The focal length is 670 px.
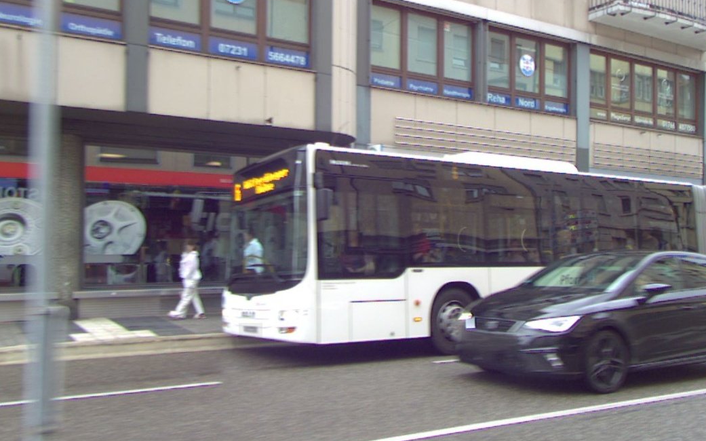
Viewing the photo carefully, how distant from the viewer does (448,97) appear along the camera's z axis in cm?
1629

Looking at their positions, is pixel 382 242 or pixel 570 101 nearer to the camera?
pixel 382 242

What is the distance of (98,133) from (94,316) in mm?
3155

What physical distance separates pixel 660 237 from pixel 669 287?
4705 millimetres

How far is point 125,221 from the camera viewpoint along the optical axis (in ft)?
40.3

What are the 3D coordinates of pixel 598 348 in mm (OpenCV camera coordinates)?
(2450, 1233, 6761)

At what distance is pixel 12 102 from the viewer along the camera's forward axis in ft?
32.9

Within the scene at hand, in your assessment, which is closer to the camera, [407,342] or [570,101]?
[407,342]

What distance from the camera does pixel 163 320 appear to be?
11944mm

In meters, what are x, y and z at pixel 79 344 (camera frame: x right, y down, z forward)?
(-4.02, 1.74, 9.62)

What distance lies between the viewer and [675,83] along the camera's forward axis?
22721 millimetres

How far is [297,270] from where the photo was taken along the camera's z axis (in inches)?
335

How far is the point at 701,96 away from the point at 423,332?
676 inches

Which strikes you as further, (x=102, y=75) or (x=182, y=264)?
(x=182, y=264)

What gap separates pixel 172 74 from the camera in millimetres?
11395

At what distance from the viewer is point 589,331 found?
689cm

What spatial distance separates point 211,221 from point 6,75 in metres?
4.54

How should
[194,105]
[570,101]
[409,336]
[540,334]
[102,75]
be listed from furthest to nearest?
[570,101], [194,105], [102,75], [409,336], [540,334]

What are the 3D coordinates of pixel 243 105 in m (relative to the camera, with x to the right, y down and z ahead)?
(-2.00, -2.00, 12.07)

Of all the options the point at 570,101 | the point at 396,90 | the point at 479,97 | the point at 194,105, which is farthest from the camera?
the point at 570,101

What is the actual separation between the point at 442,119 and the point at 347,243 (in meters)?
7.63

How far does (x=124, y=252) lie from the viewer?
12.1 m

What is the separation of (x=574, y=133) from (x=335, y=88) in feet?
27.9
